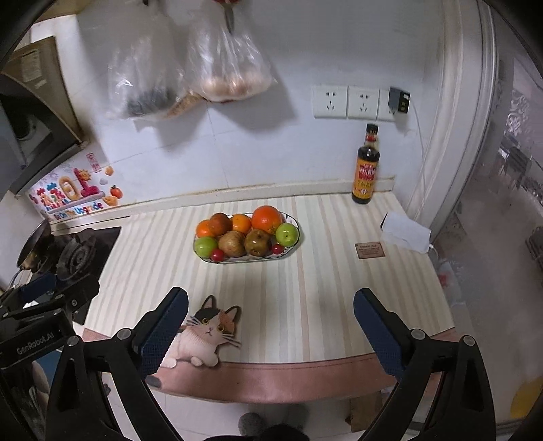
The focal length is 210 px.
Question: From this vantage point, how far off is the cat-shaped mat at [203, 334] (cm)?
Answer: 38.9 cm

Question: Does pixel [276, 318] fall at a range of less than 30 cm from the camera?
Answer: no

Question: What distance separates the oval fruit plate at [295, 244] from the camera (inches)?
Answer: 19.0 in

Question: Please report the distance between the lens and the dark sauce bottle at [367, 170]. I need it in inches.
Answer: 20.0 in

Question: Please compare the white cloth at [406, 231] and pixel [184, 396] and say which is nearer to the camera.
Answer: pixel [184, 396]

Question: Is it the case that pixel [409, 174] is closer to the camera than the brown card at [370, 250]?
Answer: no

